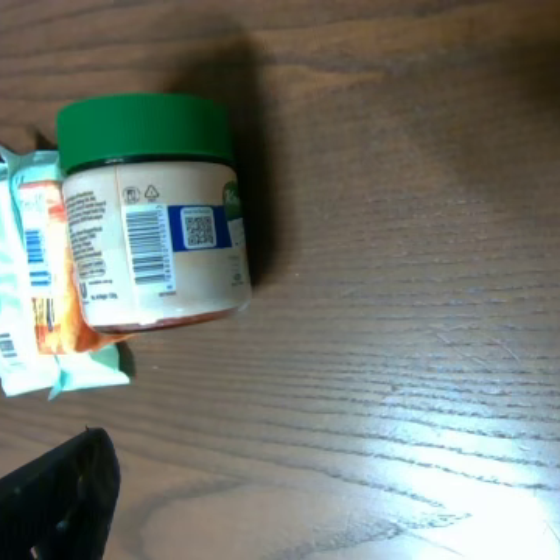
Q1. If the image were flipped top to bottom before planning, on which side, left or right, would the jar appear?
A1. left

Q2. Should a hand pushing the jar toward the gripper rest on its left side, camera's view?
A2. yes

